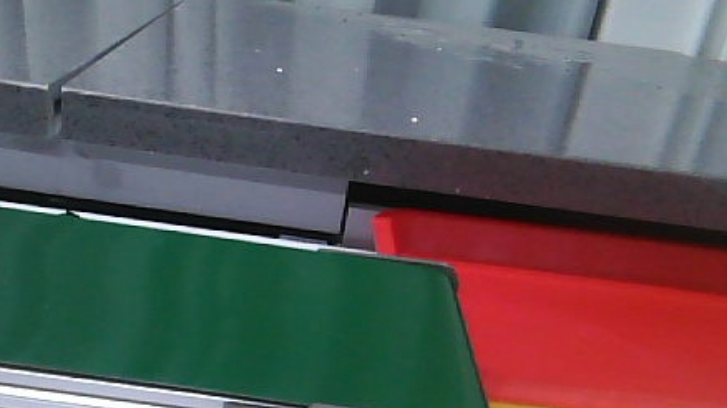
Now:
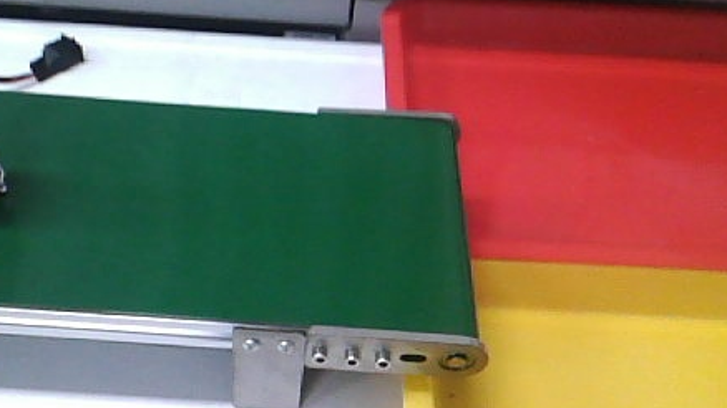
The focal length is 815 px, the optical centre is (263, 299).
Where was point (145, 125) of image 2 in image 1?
[145, 244]
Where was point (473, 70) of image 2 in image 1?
[461, 274]
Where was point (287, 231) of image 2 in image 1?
[287, 332]
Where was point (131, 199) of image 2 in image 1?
[125, 295]
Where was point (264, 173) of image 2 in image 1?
[264, 288]
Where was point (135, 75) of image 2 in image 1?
hidden
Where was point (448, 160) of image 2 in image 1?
[450, 295]
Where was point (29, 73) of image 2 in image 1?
hidden
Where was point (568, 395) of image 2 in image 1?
out of view
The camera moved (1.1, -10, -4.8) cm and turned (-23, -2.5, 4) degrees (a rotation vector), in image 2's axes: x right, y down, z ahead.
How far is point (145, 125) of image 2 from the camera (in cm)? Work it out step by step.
Match in image 1: (145, 244)
Lens distortion: small
Corrected for the turn = (145, 244) rotated by (23, 2.5, -4) degrees = (154, -103)
Parallax in y = -103 - 125 = -228 px
Pixels from centre = -103 - 299 = -402 px
Depth = (focal length × move down - pixels from centre × move ahead) / parallax = (815 × (-10) - (-402) × (-4.8)) / (-228) = (-8150 - 1929.6) / (-228) = -10079.6 / (-228) = 44.2 cm
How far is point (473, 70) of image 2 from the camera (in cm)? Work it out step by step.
Match in image 1: (461, 274)
Lens distortion: small
Corrected for the turn = (461, 274) rotated by (23, 2.5, -4) degrees = (508, -97)
Parallax in y = -97 - 70 = -167 px
Pixels from centre = -97 - 299 = -396 px
Depth = (focal length × move down - pixels from centre × move ahead) / parallax = (815 × (-10) - (-396) × (-4.8)) / (-167) = (-8150 - 1900.8) / (-167) = -10050.8 / (-167) = 60.2 cm
